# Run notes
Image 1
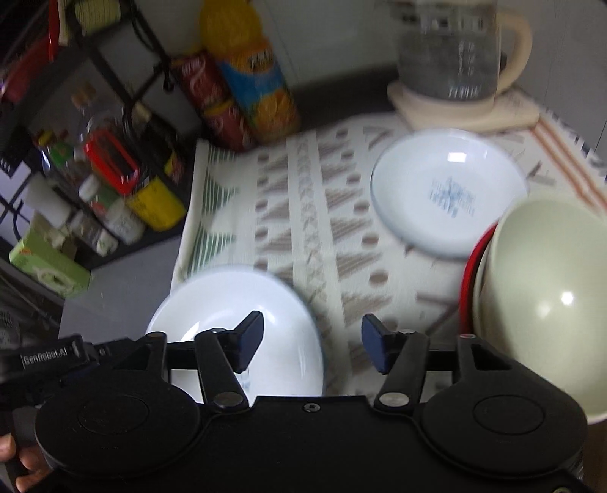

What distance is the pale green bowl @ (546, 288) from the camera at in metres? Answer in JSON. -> {"estimate_m": 0.169}
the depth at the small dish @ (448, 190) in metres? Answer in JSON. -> {"estimate_m": 0.279}
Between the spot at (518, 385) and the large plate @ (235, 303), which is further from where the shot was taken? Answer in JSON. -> {"estimate": "large plate @ (235, 303)"}
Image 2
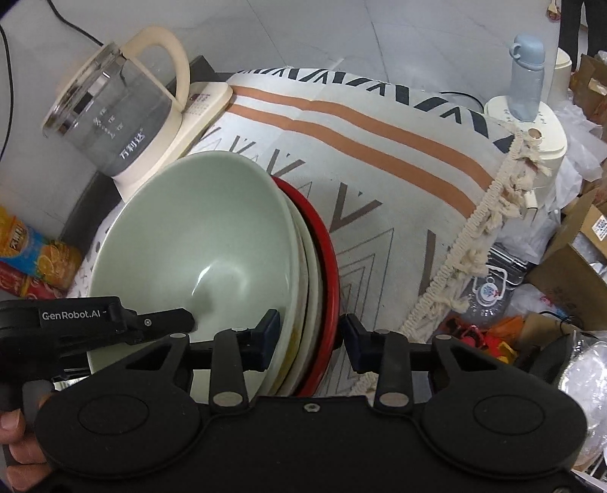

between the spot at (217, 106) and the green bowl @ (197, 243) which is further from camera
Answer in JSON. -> {"estimate": "spot at (217, 106)"}
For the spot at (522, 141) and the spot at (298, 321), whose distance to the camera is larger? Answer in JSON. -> {"estimate": "spot at (522, 141)"}
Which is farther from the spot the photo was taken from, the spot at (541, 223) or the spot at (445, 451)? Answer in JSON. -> {"estimate": "spot at (541, 223)"}
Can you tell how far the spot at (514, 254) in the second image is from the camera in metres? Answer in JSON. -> {"estimate_m": 0.550}
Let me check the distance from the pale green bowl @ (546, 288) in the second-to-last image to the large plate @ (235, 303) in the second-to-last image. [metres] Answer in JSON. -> {"estimate_m": 0.288}
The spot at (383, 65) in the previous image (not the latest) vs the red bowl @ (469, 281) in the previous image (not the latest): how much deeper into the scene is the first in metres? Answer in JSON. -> {"estimate_m": 0.233}
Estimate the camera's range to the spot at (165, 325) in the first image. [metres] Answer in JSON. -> {"estimate_m": 0.272}
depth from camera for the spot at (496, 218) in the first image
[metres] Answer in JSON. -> {"estimate_m": 0.246}
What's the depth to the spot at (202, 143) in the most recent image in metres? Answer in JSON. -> {"estimate_m": 0.322}
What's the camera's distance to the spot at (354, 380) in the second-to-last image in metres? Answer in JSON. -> {"estimate_m": 0.217}
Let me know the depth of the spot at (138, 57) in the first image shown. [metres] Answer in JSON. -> {"estimate_m": 0.296}
